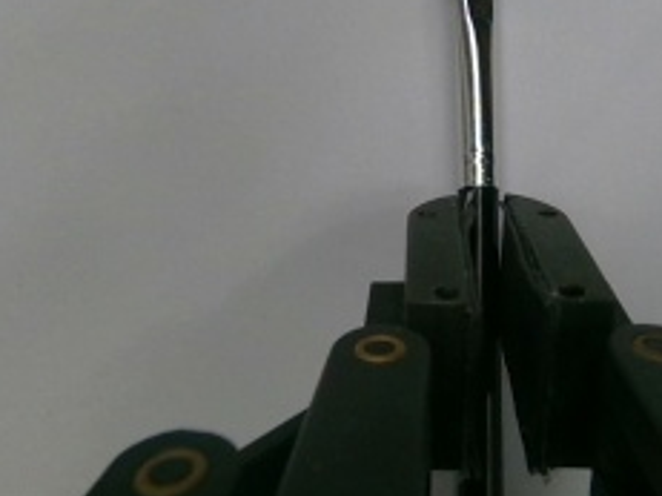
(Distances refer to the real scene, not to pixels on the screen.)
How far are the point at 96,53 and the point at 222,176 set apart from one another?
38 mm

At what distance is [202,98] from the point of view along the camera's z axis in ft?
0.406

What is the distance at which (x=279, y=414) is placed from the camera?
0.110 metres

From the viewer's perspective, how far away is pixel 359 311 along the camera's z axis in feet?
0.364

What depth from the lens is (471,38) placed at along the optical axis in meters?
0.118

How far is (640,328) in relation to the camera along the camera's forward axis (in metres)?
0.068

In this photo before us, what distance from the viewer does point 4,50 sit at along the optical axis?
13.2 cm

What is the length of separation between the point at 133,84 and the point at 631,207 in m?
0.099

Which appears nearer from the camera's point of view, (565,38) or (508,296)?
(508,296)

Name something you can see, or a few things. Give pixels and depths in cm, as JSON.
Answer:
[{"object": "small makeup brush", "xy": [477, 73], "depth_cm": 11.6}]

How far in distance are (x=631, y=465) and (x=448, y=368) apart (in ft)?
0.072

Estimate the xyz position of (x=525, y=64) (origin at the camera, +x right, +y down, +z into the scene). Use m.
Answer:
(0.038, -0.036, 0.116)

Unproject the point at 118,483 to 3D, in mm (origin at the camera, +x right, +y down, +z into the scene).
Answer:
(-18, 20, 57)

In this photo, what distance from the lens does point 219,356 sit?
0.113 m

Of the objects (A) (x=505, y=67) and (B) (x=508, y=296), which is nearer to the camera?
(B) (x=508, y=296)

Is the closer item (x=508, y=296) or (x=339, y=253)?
(x=508, y=296)

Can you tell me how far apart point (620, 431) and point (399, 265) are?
0.052 metres

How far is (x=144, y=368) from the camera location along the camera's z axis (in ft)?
0.376
